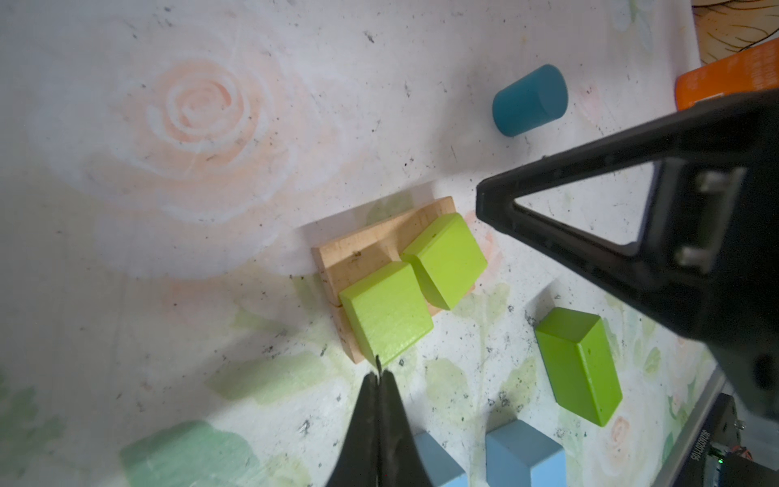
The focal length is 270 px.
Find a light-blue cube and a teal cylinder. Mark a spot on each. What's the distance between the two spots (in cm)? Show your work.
Light-blue cube: at (526, 459), depth ~ 14.8 cm
Teal cylinder: at (531, 102), depth ~ 15.7 cm
Gap across the image ~ 18.5 cm
Depth gap = 15.7 - 14.8 = 0.9 cm
Straight-line distance = sqrt(gap across the image**2 + depth gap**2) = sqrt(18.5**2 + 0.9**2) = 18.5 cm
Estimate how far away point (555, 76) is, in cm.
15.9
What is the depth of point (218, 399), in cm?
10.7
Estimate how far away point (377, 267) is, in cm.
12.3
